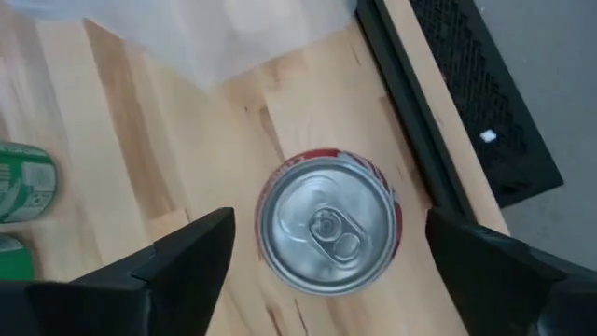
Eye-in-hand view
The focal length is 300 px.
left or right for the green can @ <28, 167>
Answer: left
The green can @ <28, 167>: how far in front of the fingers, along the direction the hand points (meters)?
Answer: 0.121
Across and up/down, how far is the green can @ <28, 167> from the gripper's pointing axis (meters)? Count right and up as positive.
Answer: (-0.224, -0.025)
